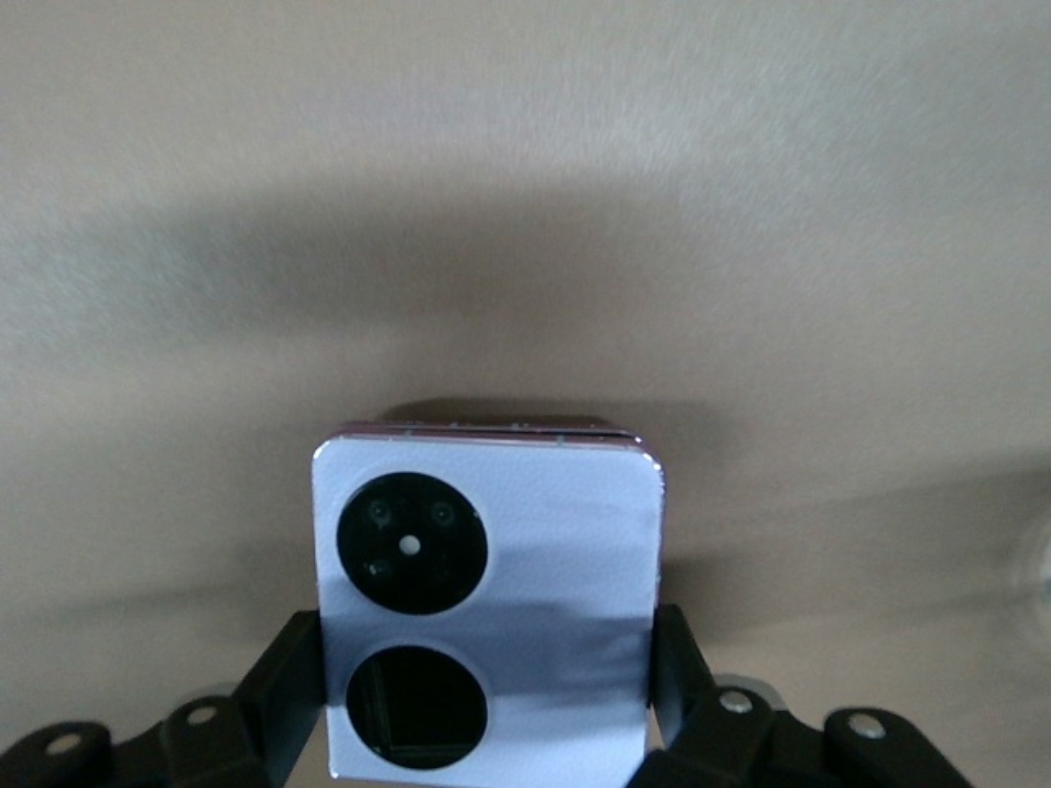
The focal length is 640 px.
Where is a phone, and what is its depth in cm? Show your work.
Position in the image: (490, 550)
Endpoints: (321, 604), (654, 604)
Size in pixels = 654 − 321 = 333 px
Actual size ≈ 7.0 cm
Depth = focal length × actual size / size in pixels = 640 × 7.0 / 333 = 13.5 cm
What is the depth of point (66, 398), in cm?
15.1
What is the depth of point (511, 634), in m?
0.133
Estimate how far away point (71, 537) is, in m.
0.162
